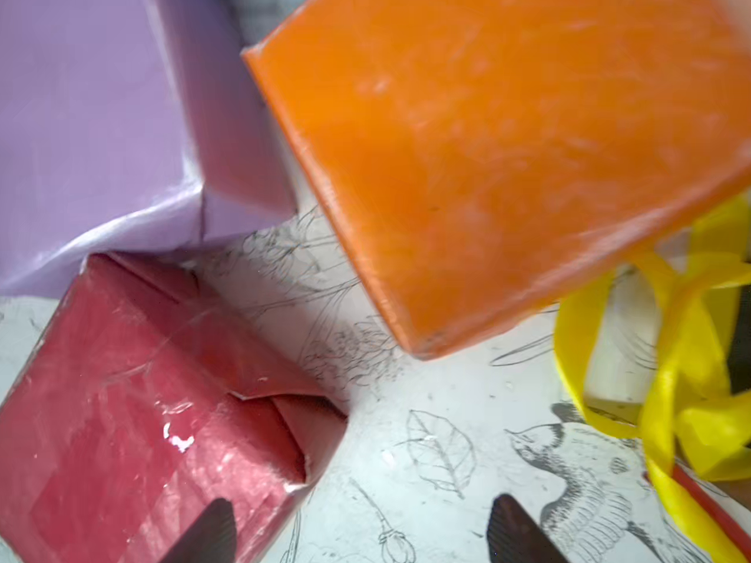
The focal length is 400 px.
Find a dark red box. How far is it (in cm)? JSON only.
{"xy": [148, 415], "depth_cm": 16.7}
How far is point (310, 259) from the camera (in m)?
0.23
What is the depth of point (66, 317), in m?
0.17
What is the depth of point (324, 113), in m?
0.14
